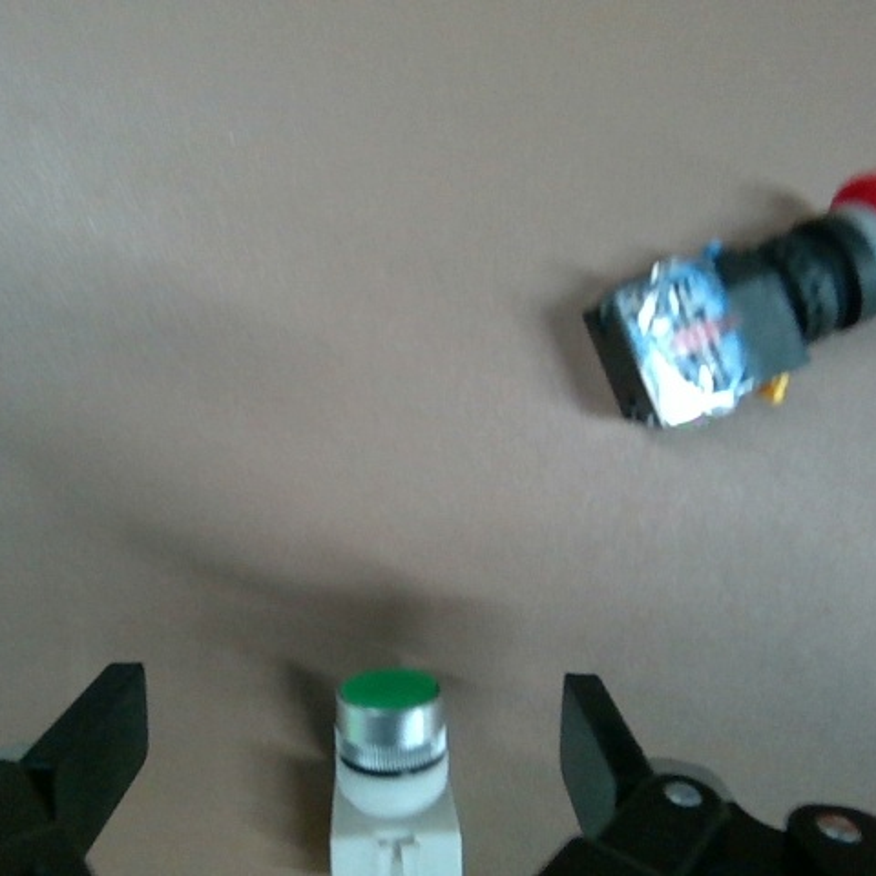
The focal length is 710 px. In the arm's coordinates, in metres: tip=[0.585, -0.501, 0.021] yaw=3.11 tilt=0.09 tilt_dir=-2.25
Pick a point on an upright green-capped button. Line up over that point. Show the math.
Upright green-capped button: pixel (389, 760)
Going straight down, the gripper lands at: (355, 713)
Gap right in the image ≈ 0.007 m
Gap up in the image ≈ -0.009 m
Image right, in the arm's axes = (cos(yaw), sin(yaw)) = (cos(3.11), sin(3.11)) = (-1.000, 0.032)
Image up, in the arm's axes = (-sin(yaw), cos(yaw)) = (-0.032, -1.000)
Move = gap right × image right + gap up × image up = 0.007 × (-1.000, 0.032) + (-0.009) × (-0.032, -1.000) = (-0.007, 0.009) m
Goal = tip + move = (0.585, -0.501) + (-0.007, 0.009) = (0.578, -0.492) m
Distance to move = √((-0.007)² + 0.009²) = 0.011 m
Lined up before moving (within 0.02 m)? 0.011 < 0.02, so yes
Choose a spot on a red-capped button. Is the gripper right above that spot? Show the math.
Red-capped button: pixel (769, 334)
Going straight down, the gripper lands at: (355, 713)
Gap right in the image ≈ 0.098 m
Gap up in the image ≈ 0.087 m
Image right, in the arm's axes = (cos(yaw), sin(yaw)) = (cos(3.11), sin(3.11)) = (-1.000, 0.032)
Image up, in the arm's axes = (-sin(yaw), cos(yaw)) = (-0.032, -1.000)
Move = gap right × image right + gap up × image up = 0.098 × (-1.000, 0.032) + 0.087 × (-0.032, -1.000) = (-0.101, -0.084) m
Goal = tip + move = (0.585, -0.501) + (-0.101, -0.084) = (0.484, -0.585) m
Distance to move = √((-0.101)² + (-0.084)²) = 0.131 m
Lined up (within 0.02 m)? 0.131 ≥ 0.02, so no
